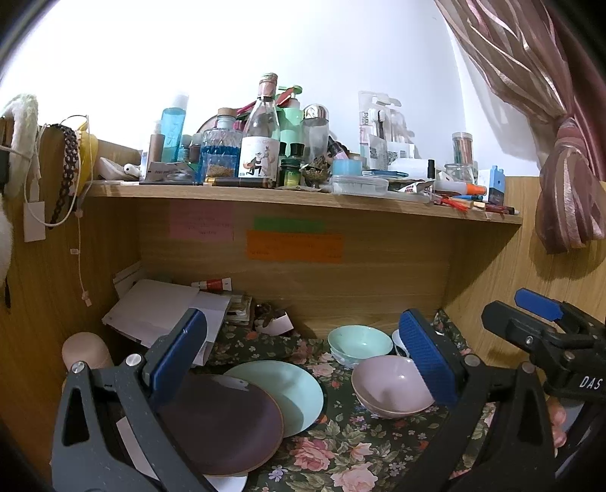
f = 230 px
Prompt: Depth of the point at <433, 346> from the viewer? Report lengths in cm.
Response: 7

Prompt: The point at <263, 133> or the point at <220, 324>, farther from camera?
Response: point at <220, 324>

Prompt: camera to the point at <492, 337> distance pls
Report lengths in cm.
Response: 35

